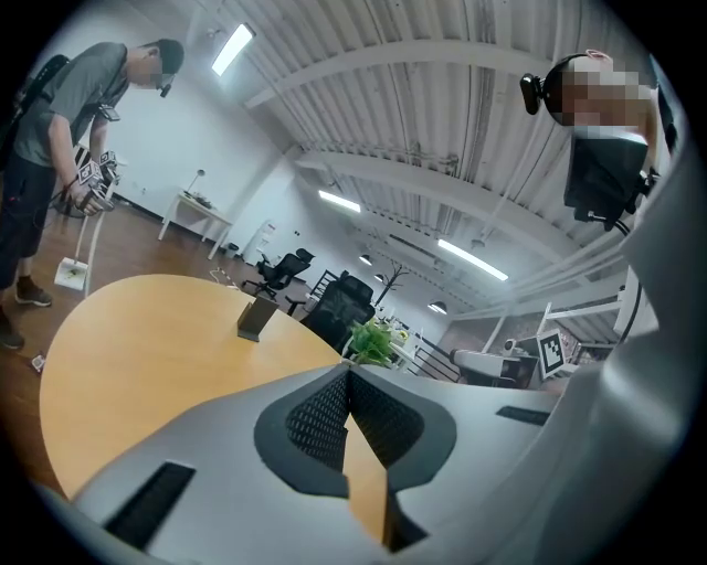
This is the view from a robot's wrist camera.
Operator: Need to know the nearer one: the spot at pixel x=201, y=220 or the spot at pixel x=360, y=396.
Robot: The spot at pixel x=360, y=396
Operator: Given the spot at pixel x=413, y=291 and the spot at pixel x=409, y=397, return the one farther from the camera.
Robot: The spot at pixel x=413, y=291
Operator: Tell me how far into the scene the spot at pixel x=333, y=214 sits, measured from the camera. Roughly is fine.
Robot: 5.3 meters
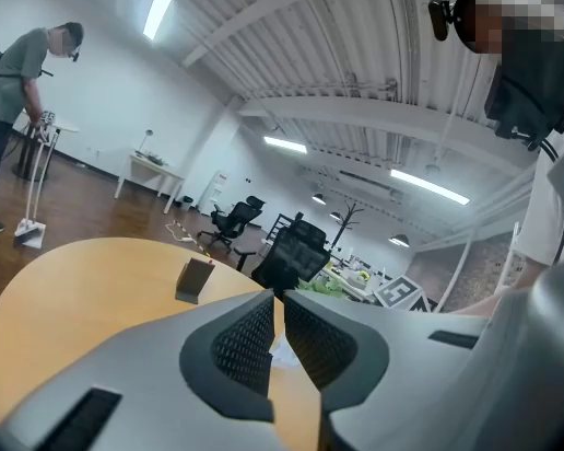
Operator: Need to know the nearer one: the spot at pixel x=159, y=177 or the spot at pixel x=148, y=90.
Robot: The spot at pixel x=148, y=90
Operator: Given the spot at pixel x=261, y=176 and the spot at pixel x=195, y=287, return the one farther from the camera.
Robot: The spot at pixel x=261, y=176
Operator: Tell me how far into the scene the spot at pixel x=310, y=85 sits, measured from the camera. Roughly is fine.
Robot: 2.0 meters
